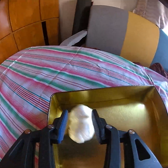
- Estimate the true distance between the spot at (47, 56) and the chair at (126, 33). Report lengths in inches.
= 28.6
- Depth of the chair at (126, 33) from the viewer (inches)?
= 22.5
- By how much does the camera's distance to the gold tray at (120, 95) exceed its distance to the white plastic-wrapped ball at (80, 125) (inches)?
= 2.3
- Please give distance of the gold tray at (120, 95) from the white plastic-wrapped ball at (80, 125). Report lengths in inches.
= 4.7
- Which has the larger depth value, the spot at (47, 56) or the spot at (82, 31)?
= spot at (82, 31)
- Is the spot at (36, 52) located more distant from the camera compared to the spot at (66, 115)?
= Yes
- Of the spot at (44, 54) and the spot at (67, 99), which has the smaller depth?
= spot at (67, 99)
